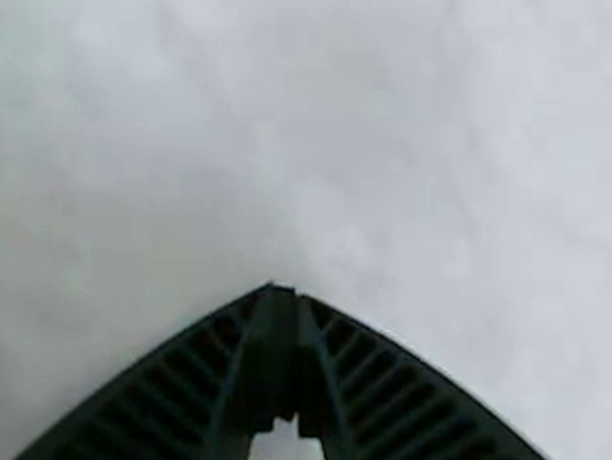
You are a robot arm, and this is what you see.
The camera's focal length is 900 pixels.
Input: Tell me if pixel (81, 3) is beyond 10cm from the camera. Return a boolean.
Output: True
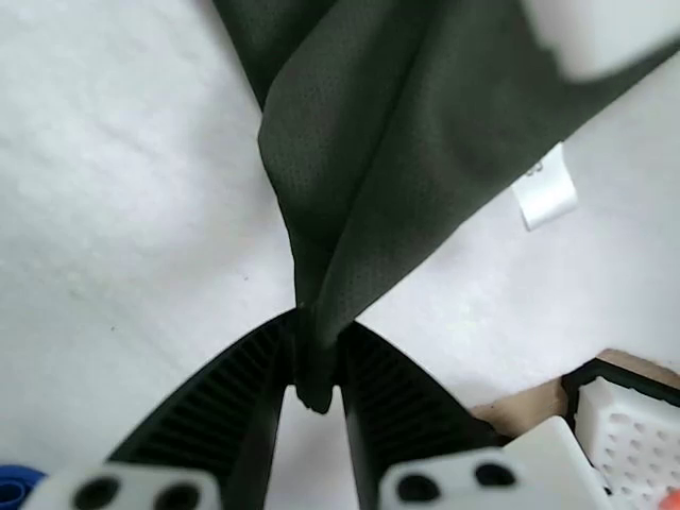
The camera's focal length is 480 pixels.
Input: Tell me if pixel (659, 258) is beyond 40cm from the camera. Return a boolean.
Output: False
